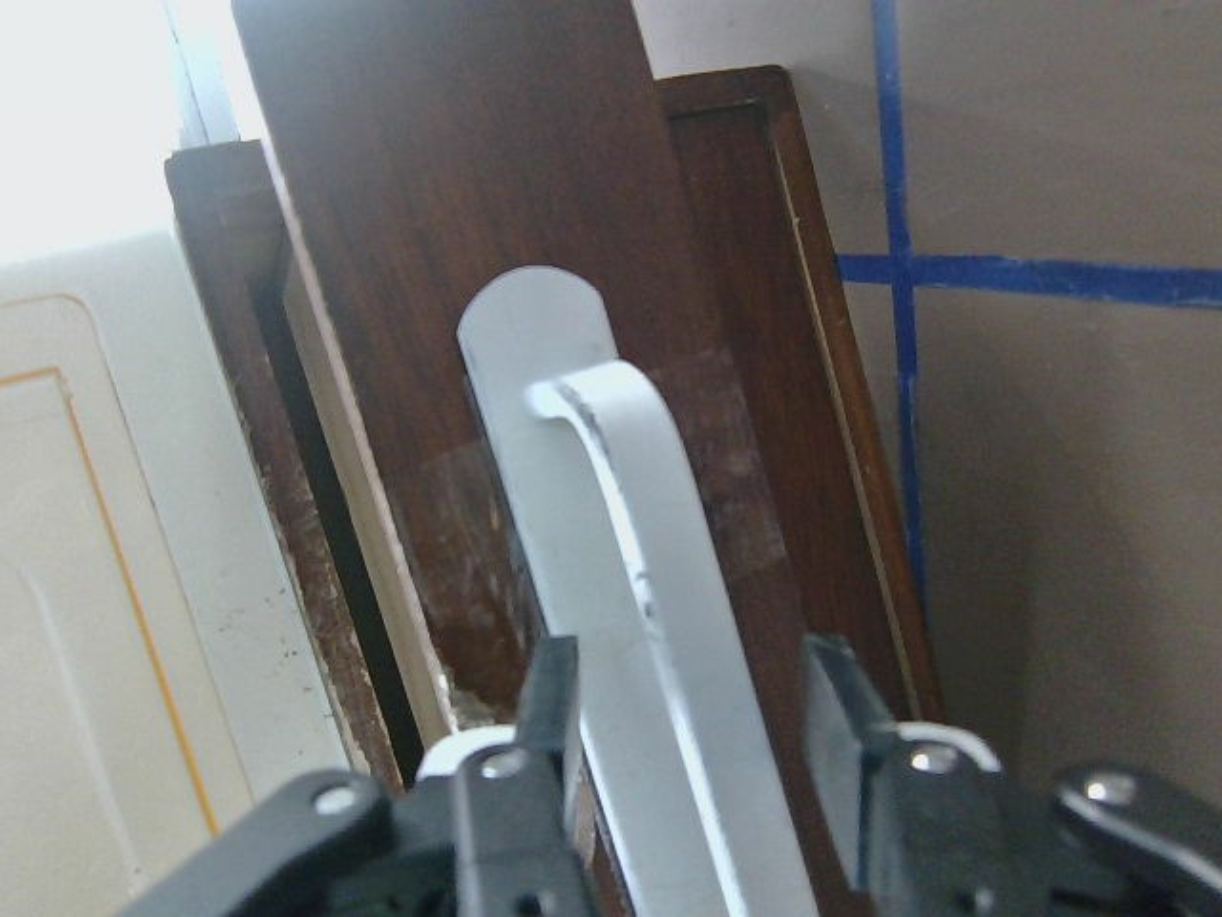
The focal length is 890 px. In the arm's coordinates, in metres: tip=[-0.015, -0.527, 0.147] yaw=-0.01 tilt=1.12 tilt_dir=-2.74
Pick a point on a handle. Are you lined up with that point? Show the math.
Handle: at (631, 574)
Going straight down, the gripper lands: right of the image
Offset right in the image ≈ -0.001 m
Offset up in the image ≈ 0.026 m
Image right, in the arm's axes = (cos(yaw), sin(yaw)) = (cos(-0.01), sin(-0.01)) = (1.000, -0.010)
Image up, in the arm's axes = (-sin(yaw), cos(yaw)) = (0.010, 1.000)
Move = offset right × image right + offset up × image up = -0.001 × (1.000, -0.010) + 0.026 × (0.010, 1.000) = (-0.001, 0.026) m
Goal = tip + move = (-0.015, -0.527) + (-0.001, 0.026) = (-0.016, -0.501) m
Distance to move = √((-0.001)² + 0.026²) = 0.026 m
Lined up (within 0.02 m)? 0.026 ≥ 0.02, so no
